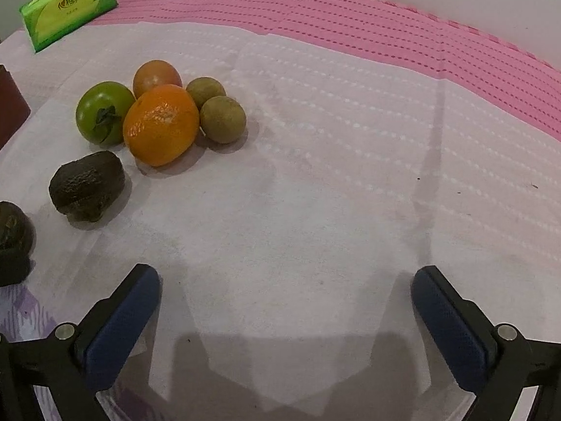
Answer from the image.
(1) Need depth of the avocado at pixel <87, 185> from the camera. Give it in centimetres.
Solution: About 10.9 centimetres from the camera.
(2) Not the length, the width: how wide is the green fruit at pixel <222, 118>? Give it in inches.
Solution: Around 0.9 inches, I'd say.
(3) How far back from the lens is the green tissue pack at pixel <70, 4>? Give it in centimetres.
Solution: The depth is 25.7 centimetres.
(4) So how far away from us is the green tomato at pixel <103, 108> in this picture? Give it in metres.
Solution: Close to 0.134 metres.
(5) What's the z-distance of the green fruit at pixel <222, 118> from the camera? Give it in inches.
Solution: 5.5 inches or so.
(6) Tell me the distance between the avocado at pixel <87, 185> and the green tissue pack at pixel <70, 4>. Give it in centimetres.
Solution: I'd say 32.5 centimetres.
